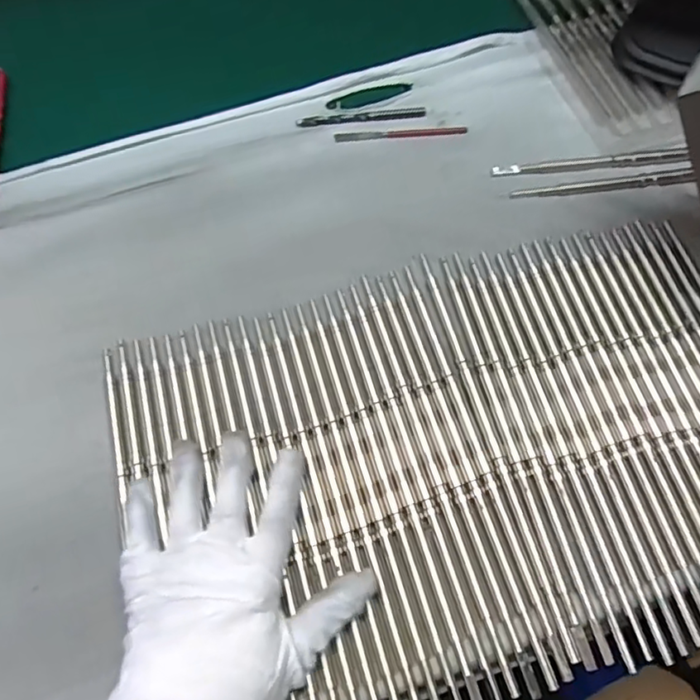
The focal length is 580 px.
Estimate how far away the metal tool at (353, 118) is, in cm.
48.2
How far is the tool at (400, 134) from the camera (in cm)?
47.8
